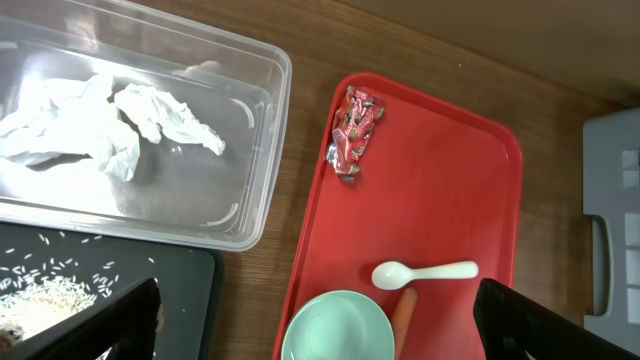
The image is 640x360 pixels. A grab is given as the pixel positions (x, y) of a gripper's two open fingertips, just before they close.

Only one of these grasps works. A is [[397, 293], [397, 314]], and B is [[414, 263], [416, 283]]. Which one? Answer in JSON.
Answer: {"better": "B", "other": "misses"}

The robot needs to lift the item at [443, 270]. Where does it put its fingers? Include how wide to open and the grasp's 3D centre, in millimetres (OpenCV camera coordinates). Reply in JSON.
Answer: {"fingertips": [[423, 260], [424, 286]], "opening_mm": 32, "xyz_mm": [131, 117, 409]}

